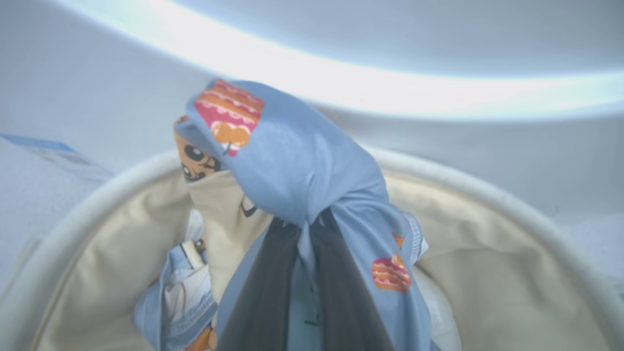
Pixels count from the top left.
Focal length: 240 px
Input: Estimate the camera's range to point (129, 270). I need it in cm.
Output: 16.5 cm from the camera.
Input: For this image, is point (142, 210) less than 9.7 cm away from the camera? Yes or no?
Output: no
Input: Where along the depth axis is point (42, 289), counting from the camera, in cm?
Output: Looks like 12.3 cm.
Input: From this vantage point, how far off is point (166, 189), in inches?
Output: That's 6.5 in.
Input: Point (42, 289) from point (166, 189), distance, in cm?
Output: Around 8.2 cm.
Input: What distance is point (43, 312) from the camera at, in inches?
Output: It's roughly 4.8 in from the lens.
